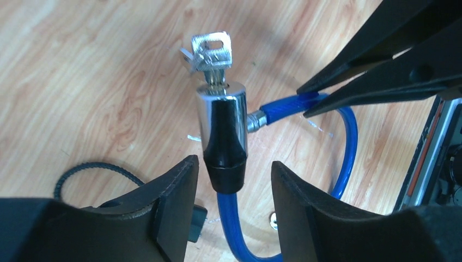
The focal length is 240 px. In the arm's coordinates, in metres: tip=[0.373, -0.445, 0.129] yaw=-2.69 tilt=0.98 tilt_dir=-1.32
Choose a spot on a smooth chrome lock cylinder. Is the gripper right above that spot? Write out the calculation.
Smooth chrome lock cylinder: at (222, 103)
Where the gripper would land: (234, 162)
Error right in the image ≈ -0.018 m
Error up in the image ≈ 0.030 m
Image right, in the arm's axes = (cos(yaw), sin(yaw)) = (cos(-2.69), sin(-2.69)) = (-0.900, -0.436)
Image up, in the arm's axes = (-sin(yaw), cos(yaw)) = (0.436, -0.900)
Move = error right × image right + error up × image up = -0.018 × (-0.900, -0.436) + 0.030 × (0.436, -0.900) = (0.029, -0.019) m
Goal = tip + move = (0.373, -0.445) + (0.029, -0.019) = (0.402, -0.464) m
Distance to move = √(0.029² + (-0.019)²) = 0.035 m
Lined up (within 0.02 m)? 0.035 ≥ 0.02, so no
